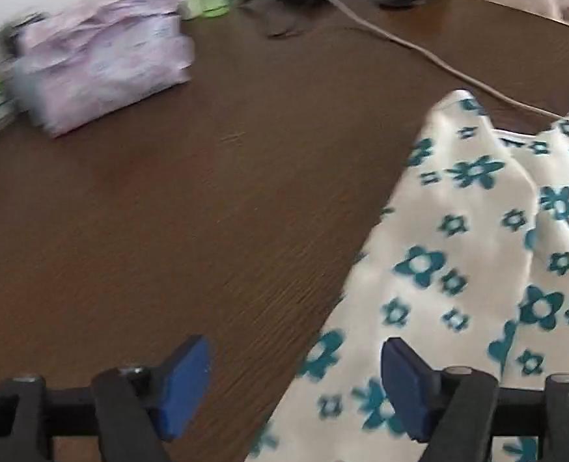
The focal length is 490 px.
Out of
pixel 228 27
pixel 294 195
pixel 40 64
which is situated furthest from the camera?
pixel 228 27

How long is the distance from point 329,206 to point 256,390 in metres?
0.13

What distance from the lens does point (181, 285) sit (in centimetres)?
28.5

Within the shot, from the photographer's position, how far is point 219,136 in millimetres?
378

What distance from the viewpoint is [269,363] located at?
240 mm

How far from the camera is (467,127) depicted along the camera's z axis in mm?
271

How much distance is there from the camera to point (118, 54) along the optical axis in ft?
1.40

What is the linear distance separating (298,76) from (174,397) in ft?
1.19

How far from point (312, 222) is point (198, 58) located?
0.28 meters

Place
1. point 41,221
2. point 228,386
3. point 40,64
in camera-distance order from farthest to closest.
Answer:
point 40,64 > point 41,221 > point 228,386

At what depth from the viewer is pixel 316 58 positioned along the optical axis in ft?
1.43

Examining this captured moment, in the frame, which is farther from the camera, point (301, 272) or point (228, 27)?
point (228, 27)

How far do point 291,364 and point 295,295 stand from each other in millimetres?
41

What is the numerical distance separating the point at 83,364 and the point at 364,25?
1.331 feet

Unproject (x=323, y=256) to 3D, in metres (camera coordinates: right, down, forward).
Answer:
(0.023, 0.014, 0.279)

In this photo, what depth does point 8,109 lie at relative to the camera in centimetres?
51.1

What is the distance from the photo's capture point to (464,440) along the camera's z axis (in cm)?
7.2

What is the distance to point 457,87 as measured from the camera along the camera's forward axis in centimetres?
36.5

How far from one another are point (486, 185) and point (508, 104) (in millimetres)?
141

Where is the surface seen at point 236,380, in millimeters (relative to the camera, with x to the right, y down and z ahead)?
(-24, 75, 237)

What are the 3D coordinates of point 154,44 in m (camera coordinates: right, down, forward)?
(-0.126, -0.180, 0.435)

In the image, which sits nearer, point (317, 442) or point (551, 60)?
point (317, 442)
